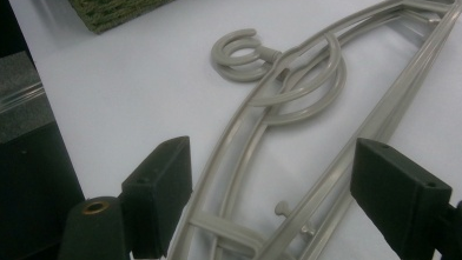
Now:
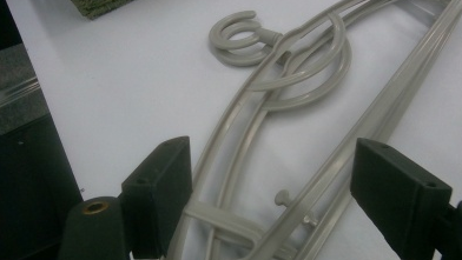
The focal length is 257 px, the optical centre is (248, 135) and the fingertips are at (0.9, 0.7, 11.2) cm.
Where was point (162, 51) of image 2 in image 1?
[166, 65]
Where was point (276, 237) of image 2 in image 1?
[276, 246]
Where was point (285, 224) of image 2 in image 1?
[285, 233]
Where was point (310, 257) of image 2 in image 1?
out of view
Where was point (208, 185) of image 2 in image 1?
[210, 195]
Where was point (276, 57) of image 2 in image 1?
[276, 73]
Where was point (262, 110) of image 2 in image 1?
[262, 124]
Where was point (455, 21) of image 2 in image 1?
[442, 42]
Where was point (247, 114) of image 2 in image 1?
[248, 128]
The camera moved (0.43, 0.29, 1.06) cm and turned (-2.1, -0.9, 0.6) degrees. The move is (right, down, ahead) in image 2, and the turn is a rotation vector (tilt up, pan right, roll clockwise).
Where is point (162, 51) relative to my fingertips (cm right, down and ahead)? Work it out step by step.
Same point in image 1: (166, 65)
Lens distortion: small
Corrected for the turn = (166, 65) rotated by (2.1, 0.9, -0.6) degrees = (169, 56)
Shift in x = 169 - 162 = 7 px, too small to triangulate
Depth ≈ 26.6 cm
Right of the camera = (x - centre x) × depth / focal length = (162 - 248) × 26.6 / 257 = -8.9 cm
Down from the camera = (y - centre y) × depth / focal length = (51 - 135) × 26.6 / 257 = -8.7 cm
Offset = (right, down, depth) - fingertips = (-8.9, -8.7, 26.6) - (0.9, 0.7, 11.2) = (-9.8, -9.4, 15.4) cm
Between the fingers? no
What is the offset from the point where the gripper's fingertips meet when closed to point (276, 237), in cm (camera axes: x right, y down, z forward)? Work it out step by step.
Same point in image 1: (276, 246)
Lens distortion: small
Corrected for the turn = (276, 246) rotated by (2.1, 0.9, -0.6) degrees = (281, 235)
Shift in x = 281 - 276 = 5 px, too small to triangulate
Depth ≈ 15.5 cm
Right of the camera = (x - centre x) × depth / focal length = (276 - 248) × 15.5 / 257 = 1.7 cm
Down from the camera = (y - centre y) × depth / focal length = (237 - 135) × 15.5 / 257 = 6.2 cm
Offset = (right, down, depth) - fingertips = (1.7, 6.2, 15.5) - (0.9, 0.7, 11.2) = (0.8, 5.5, 4.3) cm
Between the fingers? no
